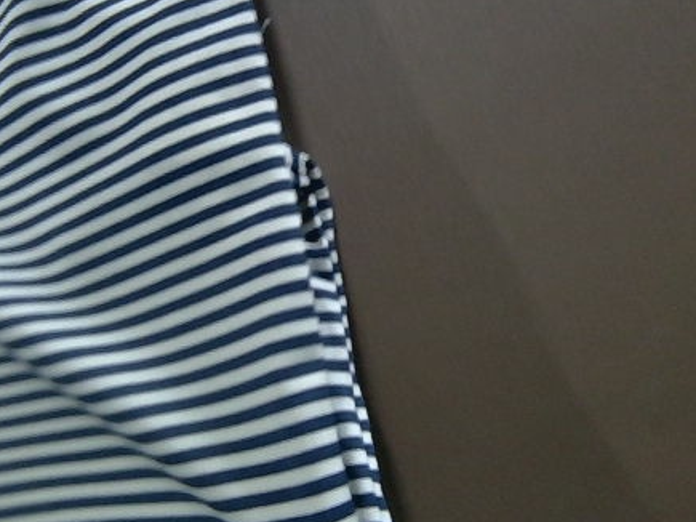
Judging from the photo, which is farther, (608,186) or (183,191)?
(183,191)

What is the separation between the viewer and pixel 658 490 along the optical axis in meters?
0.187

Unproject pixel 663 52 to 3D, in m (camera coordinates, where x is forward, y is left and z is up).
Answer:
(0.188, -0.080, 0.053)

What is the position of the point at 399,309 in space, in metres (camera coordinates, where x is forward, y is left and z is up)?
(0.200, -0.014, -0.013)

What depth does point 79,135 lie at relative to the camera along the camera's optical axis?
22.1cm

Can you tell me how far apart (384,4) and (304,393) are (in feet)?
0.356

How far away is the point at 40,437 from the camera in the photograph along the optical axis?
222mm

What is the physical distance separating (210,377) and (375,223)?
0.063 m

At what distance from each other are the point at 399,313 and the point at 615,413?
0.059 meters

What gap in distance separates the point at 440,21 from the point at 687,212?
80mm

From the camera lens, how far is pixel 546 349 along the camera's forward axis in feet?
0.633

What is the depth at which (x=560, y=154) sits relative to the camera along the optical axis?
0.193 meters

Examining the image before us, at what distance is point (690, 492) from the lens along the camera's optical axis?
0.186 metres

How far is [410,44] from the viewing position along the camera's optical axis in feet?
0.659

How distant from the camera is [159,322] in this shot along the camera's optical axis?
0.213 metres

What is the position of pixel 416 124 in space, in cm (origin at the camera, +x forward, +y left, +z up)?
(20.0, -1.9, 3.7)

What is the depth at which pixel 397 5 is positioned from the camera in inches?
7.93

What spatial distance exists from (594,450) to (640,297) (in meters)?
0.040

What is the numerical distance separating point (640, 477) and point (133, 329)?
0.463 feet

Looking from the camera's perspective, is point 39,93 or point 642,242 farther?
point 39,93
